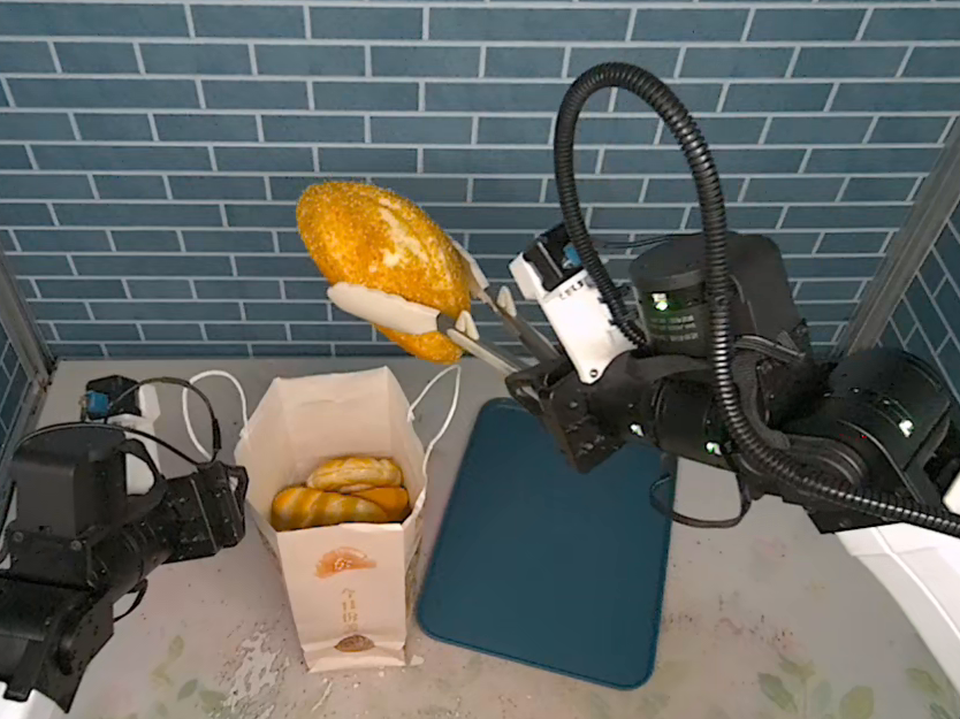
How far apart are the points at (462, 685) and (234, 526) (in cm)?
39.2
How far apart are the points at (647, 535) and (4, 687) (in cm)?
76.7
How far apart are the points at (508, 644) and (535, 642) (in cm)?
3.2
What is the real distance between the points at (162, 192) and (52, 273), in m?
0.22
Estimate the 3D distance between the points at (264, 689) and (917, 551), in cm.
70.4
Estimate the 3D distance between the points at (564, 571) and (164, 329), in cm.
68.3
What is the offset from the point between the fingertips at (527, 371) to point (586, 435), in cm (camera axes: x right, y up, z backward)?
2.5, -4.8, 8.7
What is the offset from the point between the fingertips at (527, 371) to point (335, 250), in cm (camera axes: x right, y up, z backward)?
-14.4, 9.5, -2.6
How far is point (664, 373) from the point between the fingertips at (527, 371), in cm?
18.4
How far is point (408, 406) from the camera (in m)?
0.83
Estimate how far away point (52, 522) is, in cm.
51.4
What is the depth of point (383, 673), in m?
0.94
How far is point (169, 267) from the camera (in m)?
1.16
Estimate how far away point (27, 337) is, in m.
1.23
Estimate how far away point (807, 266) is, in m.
1.16
